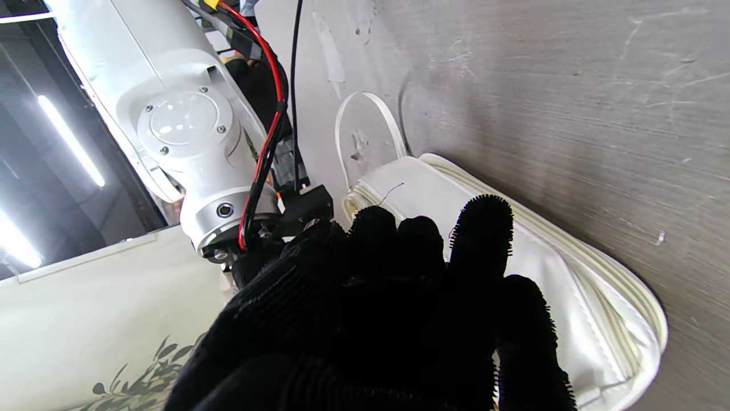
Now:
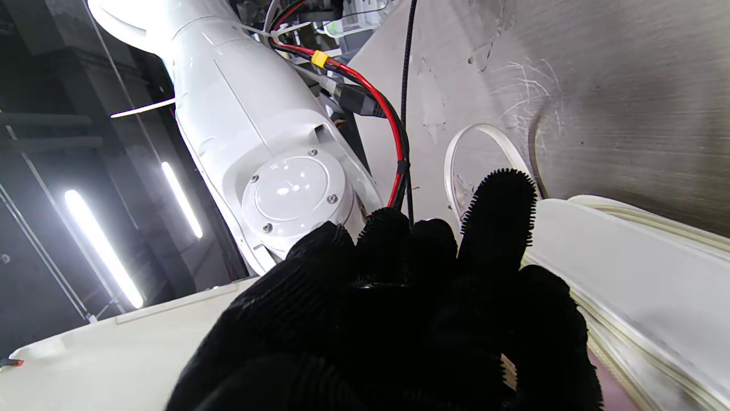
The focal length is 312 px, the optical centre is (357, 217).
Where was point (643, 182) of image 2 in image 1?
[456, 147]
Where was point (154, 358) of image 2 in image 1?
[70, 312]
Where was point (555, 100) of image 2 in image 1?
[411, 79]
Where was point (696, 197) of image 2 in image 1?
[478, 159]
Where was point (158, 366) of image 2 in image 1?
[75, 320]
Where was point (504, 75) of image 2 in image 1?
[380, 50]
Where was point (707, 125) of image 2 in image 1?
[481, 113]
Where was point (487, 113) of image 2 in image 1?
[370, 80]
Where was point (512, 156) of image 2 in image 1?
[388, 119]
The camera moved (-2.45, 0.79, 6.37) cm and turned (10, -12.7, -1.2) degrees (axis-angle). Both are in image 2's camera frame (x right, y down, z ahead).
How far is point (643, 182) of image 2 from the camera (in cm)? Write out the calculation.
Match in image 1: (456, 147)
Lens distortion: small
With the camera's turn undone = (456, 147) rotated by (-10, 12.7, 1.2) degrees = (537, 202)
Shift in x = 537 - 643 = -106 px
Pixels from centre = 537 - 357 = 180 px
Depth = (focal length × move right - pixels from centre × move ahead) / shift = (312 × (-2.45) - 180 × 6.37) / (-106) = (-764.4 - 1146.6) / (-106) = -1911 / (-106) = 18.0 cm
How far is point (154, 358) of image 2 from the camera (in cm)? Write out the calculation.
Match in image 1: (70, 312)
Lens distortion: small
With the camera's turn undone = (70, 312) rotated by (-10, 12.7, 1.2) degrees = (163, 350)
Shift in x = 163 - 154 = 9 px, too small to triangulate
Depth ≈ 79.6 cm
